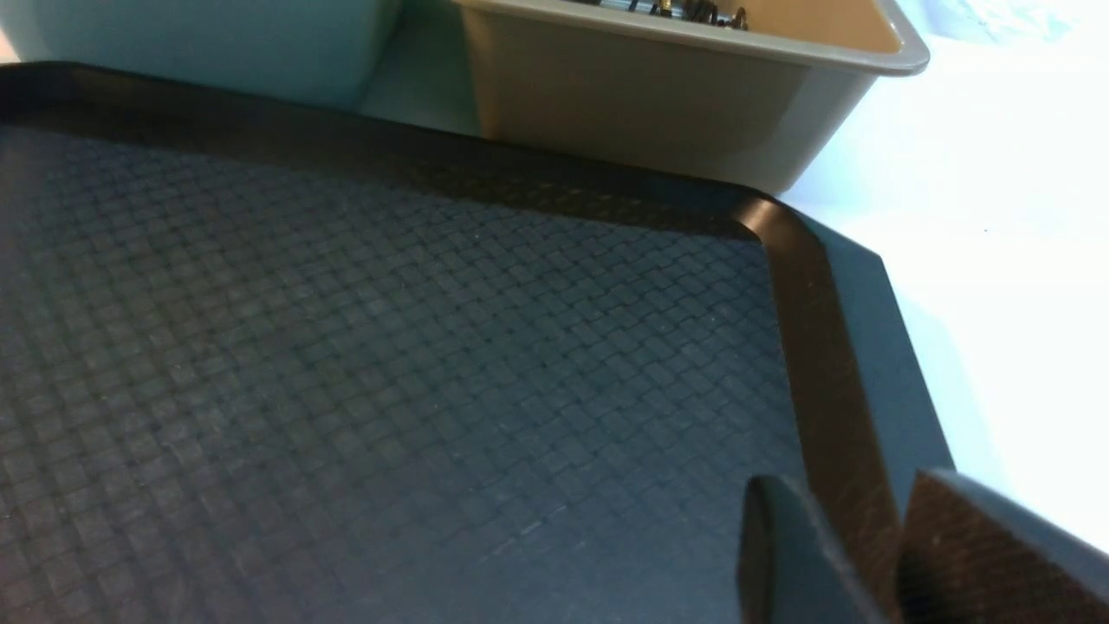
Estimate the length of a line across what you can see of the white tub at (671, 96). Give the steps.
Physical span ≈ 17.5 cm
Opposite edges: (476, 96), (862, 96)
Span in pixels = 862 - 476 = 386 px
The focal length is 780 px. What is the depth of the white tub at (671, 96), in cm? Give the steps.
Distance from the camera = focal length × physical span / span in pixels = 780 × 17.5 / 386 = 35.4 cm
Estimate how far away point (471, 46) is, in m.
0.346
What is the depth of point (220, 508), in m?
0.226
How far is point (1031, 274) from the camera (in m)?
0.379
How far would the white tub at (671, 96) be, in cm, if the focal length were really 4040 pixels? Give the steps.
Distance from the camera = focal length × physical span / span in pixels = 4040 × 17.5 / 386 = 183.2 cm
